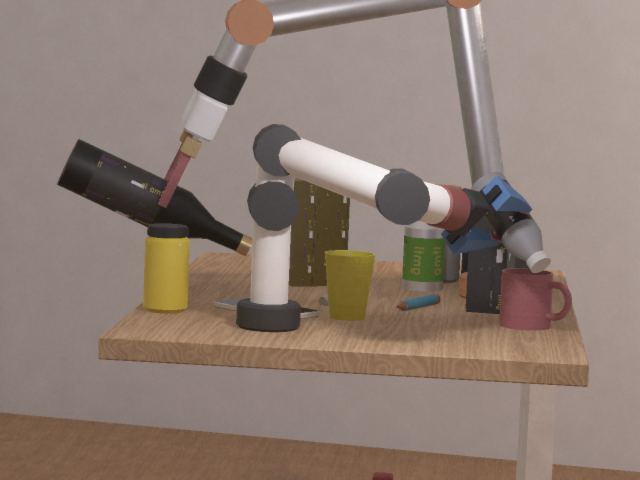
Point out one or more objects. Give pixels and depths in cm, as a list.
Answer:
- jar [166, 268]: 279.2 cm
- cup [348, 283]: 279.7 cm

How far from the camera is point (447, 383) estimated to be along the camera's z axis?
20.448ft

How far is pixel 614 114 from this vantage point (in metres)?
6.028

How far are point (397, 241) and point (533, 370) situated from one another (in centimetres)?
368.2

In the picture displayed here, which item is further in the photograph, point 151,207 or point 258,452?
point 258,452

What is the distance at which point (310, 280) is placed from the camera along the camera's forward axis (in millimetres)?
3139

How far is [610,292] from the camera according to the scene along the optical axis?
608.4 cm

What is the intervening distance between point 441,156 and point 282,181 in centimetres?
352.0

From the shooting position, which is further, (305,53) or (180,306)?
(305,53)

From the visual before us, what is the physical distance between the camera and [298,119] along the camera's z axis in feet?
20.540

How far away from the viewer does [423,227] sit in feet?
10.258

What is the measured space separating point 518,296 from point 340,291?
0.246 meters

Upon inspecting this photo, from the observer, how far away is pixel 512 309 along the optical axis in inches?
110.02

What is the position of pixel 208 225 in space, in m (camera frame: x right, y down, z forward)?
(-0.167, -0.022, 3.022)

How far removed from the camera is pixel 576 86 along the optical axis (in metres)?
6.046

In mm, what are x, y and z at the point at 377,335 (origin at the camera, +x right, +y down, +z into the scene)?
(77, 127, 2692)

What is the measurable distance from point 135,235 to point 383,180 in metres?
3.952

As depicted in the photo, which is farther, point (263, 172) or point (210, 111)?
point (210, 111)
